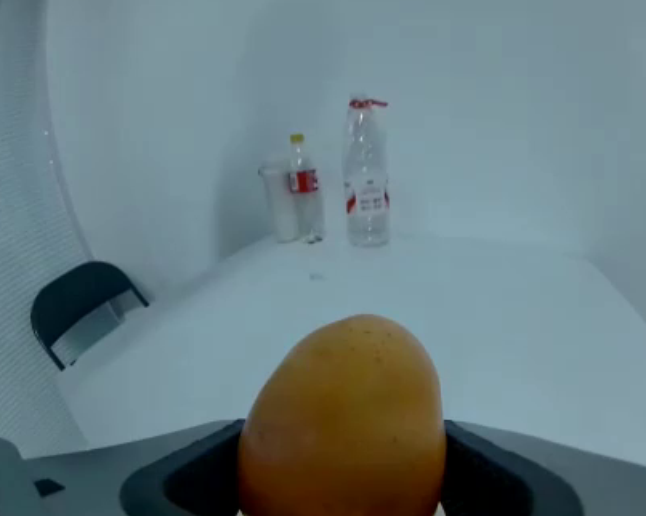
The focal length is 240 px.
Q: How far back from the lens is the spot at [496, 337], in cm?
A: It's roughly 22.2 cm from the lens.
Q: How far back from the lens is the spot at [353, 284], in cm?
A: It's roughly 37.7 cm from the lens.
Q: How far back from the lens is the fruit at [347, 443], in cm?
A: It's roughly 5.1 cm from the lens.
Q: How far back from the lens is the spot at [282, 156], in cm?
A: It's roughly 60.8 cm from the lens.
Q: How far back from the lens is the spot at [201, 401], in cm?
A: It's roughly 20.5 cm from the lens.
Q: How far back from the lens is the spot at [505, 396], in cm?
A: It's roughly 15.4 cm from the lens.
